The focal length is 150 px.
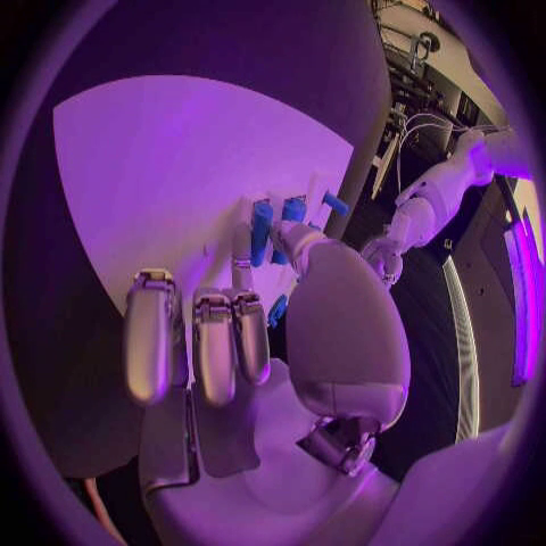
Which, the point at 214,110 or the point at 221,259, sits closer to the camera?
the point at 214,110

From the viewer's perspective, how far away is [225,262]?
143 mm

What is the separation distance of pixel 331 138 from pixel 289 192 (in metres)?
0.098

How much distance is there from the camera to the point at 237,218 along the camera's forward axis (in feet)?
0.412

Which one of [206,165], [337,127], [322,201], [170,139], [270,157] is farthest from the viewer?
[322,201]

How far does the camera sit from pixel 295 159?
5.50 inches

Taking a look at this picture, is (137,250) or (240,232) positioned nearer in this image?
(137,250)

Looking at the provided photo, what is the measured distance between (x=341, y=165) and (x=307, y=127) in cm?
15.1

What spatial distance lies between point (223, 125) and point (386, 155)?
5.488ft

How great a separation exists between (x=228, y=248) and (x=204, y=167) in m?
0.064

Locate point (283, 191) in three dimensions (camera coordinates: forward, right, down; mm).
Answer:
(153, 16, -67)

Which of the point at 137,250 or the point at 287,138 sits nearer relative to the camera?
the point at 137,250

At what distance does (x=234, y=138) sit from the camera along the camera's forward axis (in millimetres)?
86

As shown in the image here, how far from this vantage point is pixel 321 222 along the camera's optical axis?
0.293 metres

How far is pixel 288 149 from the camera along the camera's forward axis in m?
0.126

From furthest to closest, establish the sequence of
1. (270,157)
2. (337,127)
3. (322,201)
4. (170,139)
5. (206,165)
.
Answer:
(322,201) → (337,127) → (270,157) → (206,165) → (170,139)

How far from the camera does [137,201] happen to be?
6.1cm

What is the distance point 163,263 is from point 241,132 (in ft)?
0.292

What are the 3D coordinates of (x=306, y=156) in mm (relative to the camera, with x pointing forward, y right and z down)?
(150, 42, -103)

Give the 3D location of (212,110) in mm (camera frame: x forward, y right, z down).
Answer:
(67, -33, -75)

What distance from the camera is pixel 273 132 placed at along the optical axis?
0.105 metres

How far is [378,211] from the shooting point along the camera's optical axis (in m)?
1.425
